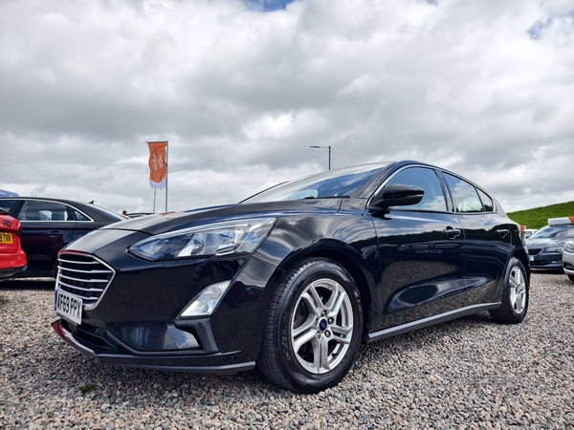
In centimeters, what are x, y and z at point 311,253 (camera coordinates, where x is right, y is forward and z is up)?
(13, 245, -21)

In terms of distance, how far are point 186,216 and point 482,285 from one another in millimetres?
2744

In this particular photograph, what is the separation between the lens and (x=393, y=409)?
2215mm

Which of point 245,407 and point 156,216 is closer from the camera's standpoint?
point 245,407

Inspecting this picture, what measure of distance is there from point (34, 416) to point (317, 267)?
154cm

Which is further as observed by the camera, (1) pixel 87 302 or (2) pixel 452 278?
(2) pixel 452 278

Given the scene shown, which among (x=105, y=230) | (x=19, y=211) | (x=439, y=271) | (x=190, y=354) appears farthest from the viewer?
(x=19, y=211)

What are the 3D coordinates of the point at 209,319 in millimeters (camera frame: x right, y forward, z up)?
(-361, 2078, -491)

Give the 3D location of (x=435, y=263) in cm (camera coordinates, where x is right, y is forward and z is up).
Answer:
(109, 325, -35)

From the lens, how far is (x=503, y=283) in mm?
4180

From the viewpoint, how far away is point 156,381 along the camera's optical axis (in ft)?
8.30

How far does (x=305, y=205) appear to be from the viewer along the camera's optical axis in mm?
2703

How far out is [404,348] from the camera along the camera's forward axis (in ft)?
10.8

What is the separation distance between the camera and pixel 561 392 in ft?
8.16

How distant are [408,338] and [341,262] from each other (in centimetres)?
136

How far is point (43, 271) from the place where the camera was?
20.2 feet

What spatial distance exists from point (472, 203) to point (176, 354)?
3183mm

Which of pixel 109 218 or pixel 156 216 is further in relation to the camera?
pixel 109 218

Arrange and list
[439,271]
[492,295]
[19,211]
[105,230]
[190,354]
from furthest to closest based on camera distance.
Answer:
1. [19,211]
2. [492,295]
3. [439,271]
4. [105,230]
5. [190,354]

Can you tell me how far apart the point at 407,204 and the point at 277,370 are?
135 cm

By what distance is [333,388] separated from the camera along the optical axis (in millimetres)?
2469

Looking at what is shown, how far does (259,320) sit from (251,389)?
1.60ft

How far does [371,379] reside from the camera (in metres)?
2.62
